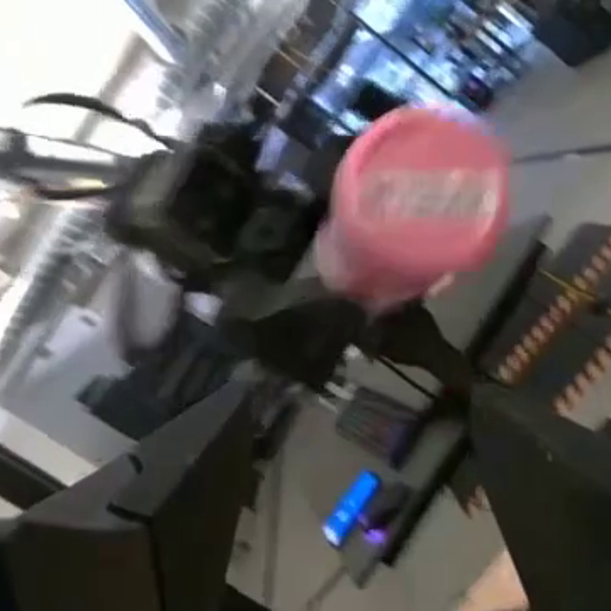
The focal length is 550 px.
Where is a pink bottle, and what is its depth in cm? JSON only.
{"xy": [411, 229], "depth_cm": 13.1}
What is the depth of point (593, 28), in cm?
419.0
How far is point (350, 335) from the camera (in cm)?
21.1
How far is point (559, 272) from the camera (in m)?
2.95
